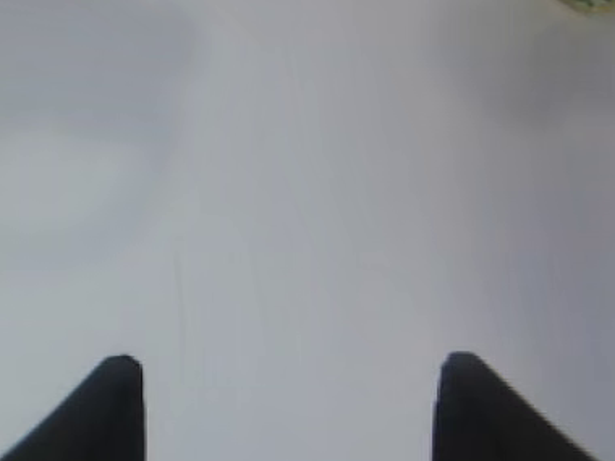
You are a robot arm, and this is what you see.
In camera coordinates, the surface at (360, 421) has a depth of twelve inches.
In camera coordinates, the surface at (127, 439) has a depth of four inches.
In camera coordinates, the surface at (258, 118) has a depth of eleven inches.
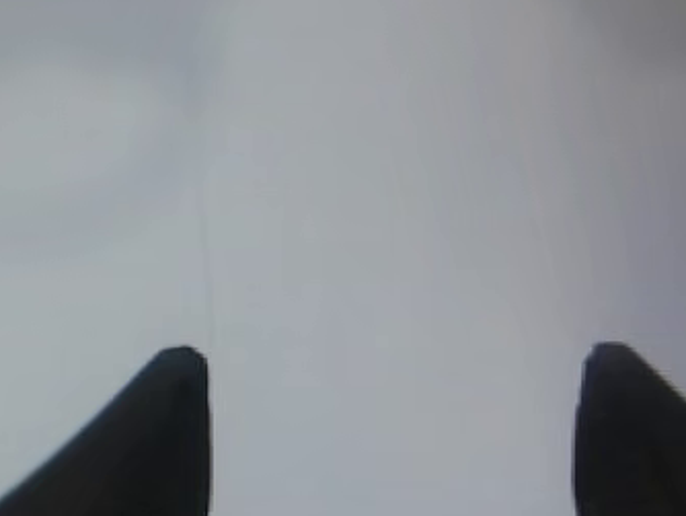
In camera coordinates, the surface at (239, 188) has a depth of eleven inches.
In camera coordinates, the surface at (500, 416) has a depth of twelve inches.
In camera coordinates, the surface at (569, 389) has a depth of twelve inches.
